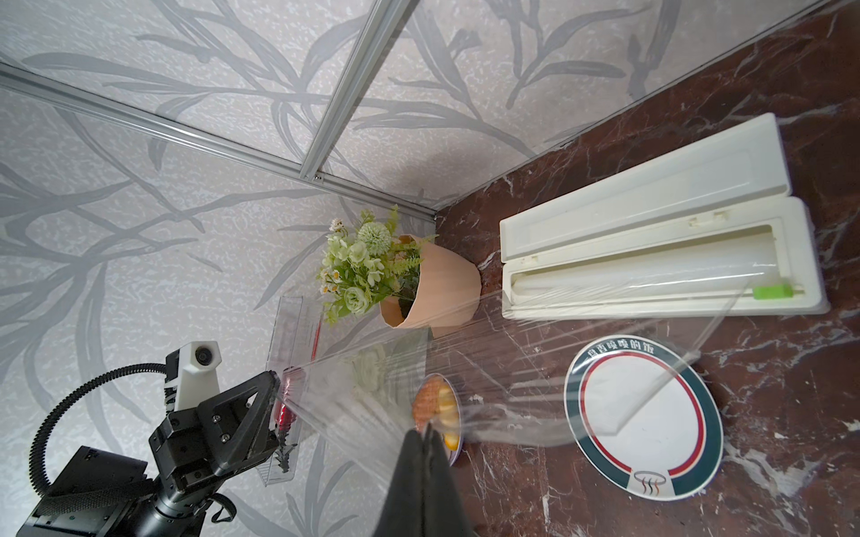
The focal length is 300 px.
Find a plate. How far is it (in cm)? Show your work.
Position in the image: (658, 457)
Edges: (595, 466), (692, 369)
Span in pixels = √((692 - 595)² + (466 - 369)²) = 137 px
True span ≈ 17.8 cm
Distance from the camera = focal length × true span / span in pixels = 300 × 17.8 / 137 = 39.0 cm
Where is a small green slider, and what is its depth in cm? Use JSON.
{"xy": [777, 291], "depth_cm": 26.3}
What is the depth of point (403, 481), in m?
0.07
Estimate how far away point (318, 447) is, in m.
0.75
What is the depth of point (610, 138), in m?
0.49
